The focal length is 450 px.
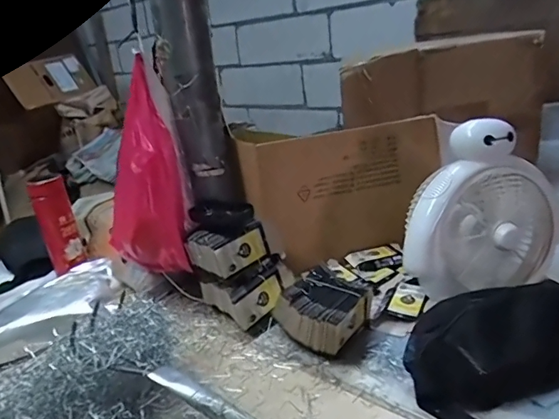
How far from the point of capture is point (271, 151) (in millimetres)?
746

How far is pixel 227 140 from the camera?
2.569ft

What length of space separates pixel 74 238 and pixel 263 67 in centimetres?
167.7

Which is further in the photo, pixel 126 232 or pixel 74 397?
pixel 126 232

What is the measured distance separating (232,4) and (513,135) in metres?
2.06

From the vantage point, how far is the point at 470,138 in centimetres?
61.9

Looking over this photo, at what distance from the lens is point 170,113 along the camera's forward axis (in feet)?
2.39

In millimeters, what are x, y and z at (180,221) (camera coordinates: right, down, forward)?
(-158, 19, 729)

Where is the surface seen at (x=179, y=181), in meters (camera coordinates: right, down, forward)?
(-0.161, -0.045, 0.732)

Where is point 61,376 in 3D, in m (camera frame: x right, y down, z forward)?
(-0.240, 0.183, 0.500)

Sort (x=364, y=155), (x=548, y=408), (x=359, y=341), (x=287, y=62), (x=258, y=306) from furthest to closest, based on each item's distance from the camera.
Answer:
1. (x=287, y=62)
2. (x=364, y=155)
3. (x=258, y=306)
4. (x=359, y=341)
5. (x=548, y=408)

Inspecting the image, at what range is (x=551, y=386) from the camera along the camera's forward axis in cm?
51.4

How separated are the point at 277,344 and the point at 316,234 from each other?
0.30 m

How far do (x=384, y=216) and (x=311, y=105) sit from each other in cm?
145.1

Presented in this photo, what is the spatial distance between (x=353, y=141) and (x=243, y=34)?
5.761ft

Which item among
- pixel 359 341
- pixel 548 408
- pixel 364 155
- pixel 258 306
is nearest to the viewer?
pixel 548 408

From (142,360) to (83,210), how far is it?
0.54 m

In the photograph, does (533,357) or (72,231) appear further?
(72,231)

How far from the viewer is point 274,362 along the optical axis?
2.058 ft

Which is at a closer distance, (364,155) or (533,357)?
(533,357)

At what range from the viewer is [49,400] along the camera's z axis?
1.603ft

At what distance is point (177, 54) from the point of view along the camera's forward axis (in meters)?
0.72

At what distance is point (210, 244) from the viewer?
0.67 metres
